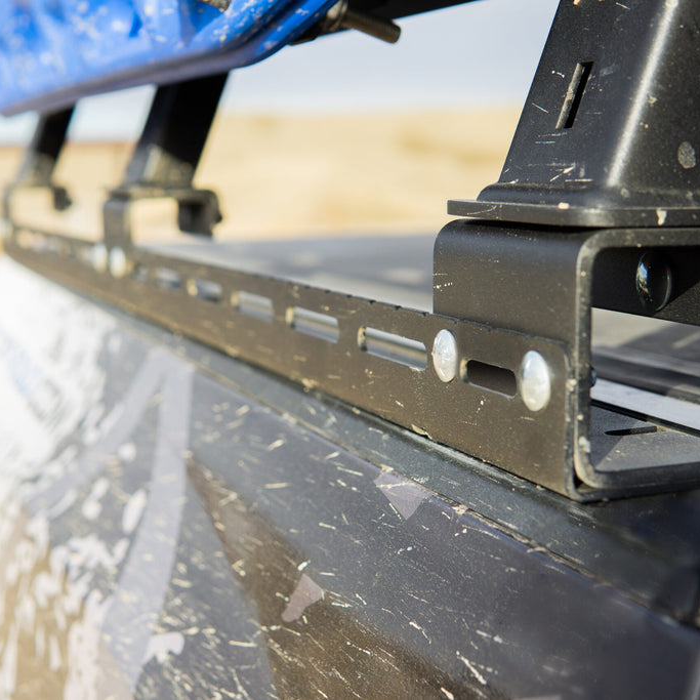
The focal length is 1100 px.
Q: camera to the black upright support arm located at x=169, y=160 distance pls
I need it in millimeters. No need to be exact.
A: about 1052 mm
